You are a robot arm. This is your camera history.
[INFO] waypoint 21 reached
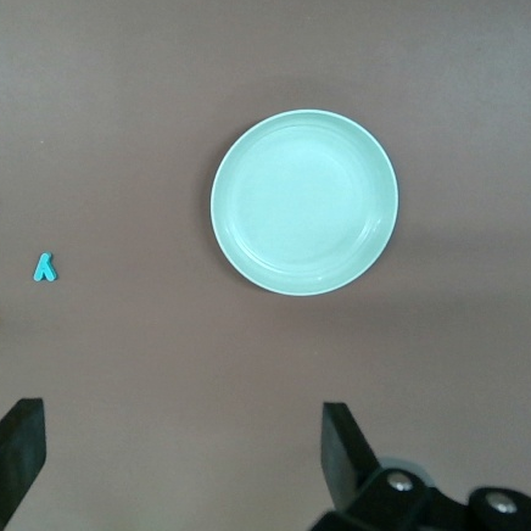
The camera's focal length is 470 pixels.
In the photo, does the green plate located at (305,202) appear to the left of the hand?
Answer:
no
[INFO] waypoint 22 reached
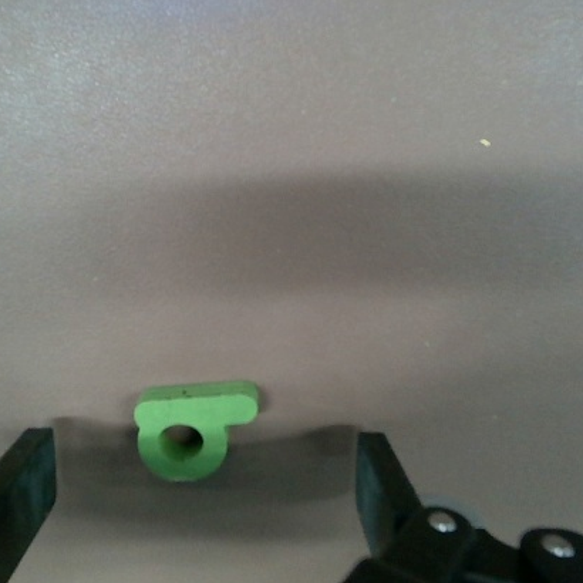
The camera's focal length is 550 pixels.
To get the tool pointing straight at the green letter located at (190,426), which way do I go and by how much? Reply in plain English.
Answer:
Correction is 0.5 centimetres left and 1.2 centimetres up.
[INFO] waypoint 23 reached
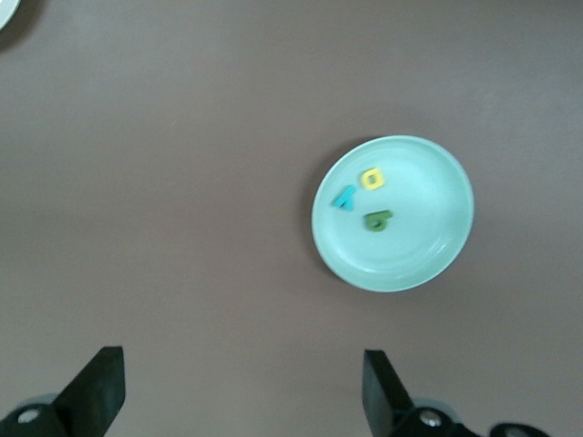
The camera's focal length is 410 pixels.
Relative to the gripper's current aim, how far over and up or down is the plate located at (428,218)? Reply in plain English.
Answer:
Just 21.3 centimetres right and 0.7 centimetres up.
